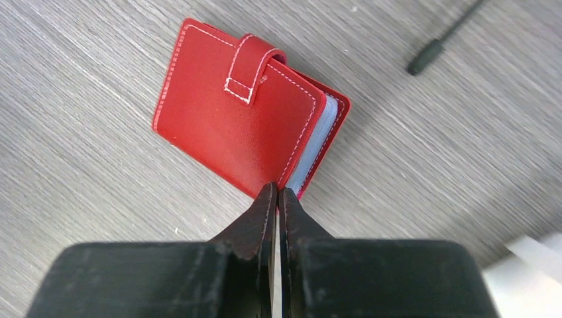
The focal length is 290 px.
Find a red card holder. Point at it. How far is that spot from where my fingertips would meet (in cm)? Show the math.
Where the fingertips would meet: at (276, 192), depth: about 14.9 cm
Red card holder: at (240, 105), depth: about 15.0 cm
Ahead = object depth - fingertip depth = 15.0 - 14.9 = 0.1 cm
Right of the fingertips: about -1.9 cm
Down from the fingertips: about -4.5 cm
Straight-line distance = sqrt(ahead^2 + right^2 + down^2) = sqrt(0.1^2 + (-1.9)^2 + (-4.5)^2) = 4.9 cm
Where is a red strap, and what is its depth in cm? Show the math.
Location: (256, 51)
Opposite edges: (235, 98), (267, 42)
Apparent span = sqrt((267 - 235)^2 + (98 - 42)^2) = 64 px
Physical span: about 3.2 cm
Depth = focal length * physical span / apparent span = 290 * 3.2 / 64 = 14.5 cm
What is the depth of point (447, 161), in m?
0.18
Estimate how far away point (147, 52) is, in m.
0.19
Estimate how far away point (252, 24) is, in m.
0.18
